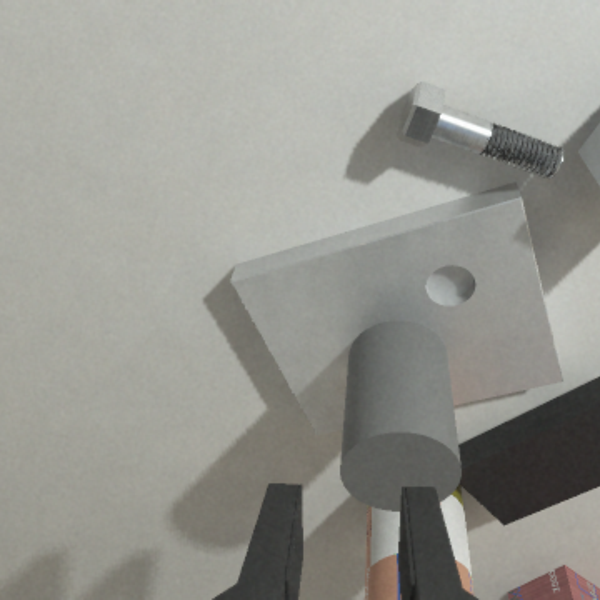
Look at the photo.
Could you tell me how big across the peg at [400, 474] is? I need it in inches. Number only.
1.4
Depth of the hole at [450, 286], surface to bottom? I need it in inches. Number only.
0.2
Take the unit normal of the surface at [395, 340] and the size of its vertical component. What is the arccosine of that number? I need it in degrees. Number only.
90
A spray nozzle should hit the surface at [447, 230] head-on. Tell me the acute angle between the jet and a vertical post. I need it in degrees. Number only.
1
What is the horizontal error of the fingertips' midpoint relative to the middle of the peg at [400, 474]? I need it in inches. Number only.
0.7
